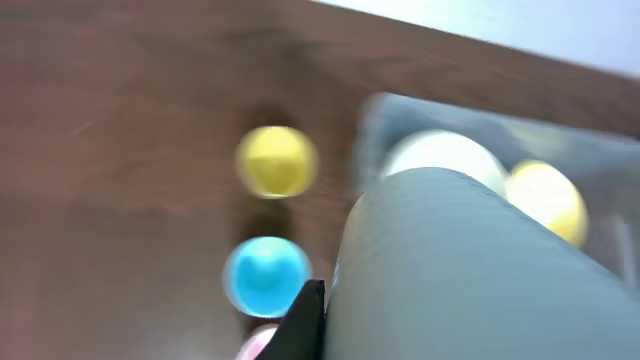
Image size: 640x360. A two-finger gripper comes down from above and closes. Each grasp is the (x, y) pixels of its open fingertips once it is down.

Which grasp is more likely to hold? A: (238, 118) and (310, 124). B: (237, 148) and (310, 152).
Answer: B

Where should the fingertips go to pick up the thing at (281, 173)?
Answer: [[238, 159], [308, 184]]

